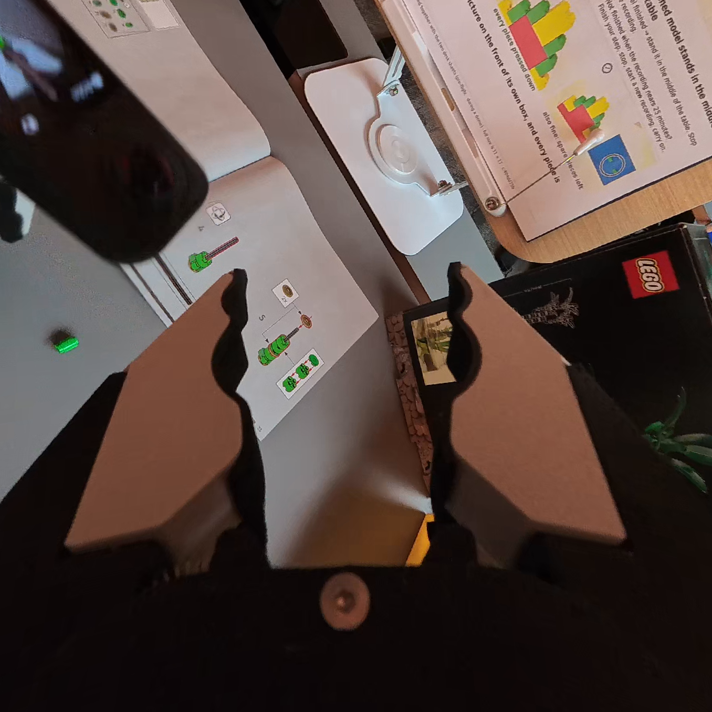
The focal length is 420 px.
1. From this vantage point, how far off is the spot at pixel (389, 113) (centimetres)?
48.4
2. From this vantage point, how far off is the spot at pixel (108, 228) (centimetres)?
11.9
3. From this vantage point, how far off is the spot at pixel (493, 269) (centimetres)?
58.6
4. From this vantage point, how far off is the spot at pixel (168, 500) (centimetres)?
6.8
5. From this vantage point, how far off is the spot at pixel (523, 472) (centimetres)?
7.2
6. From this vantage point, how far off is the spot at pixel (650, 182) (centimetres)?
31.7
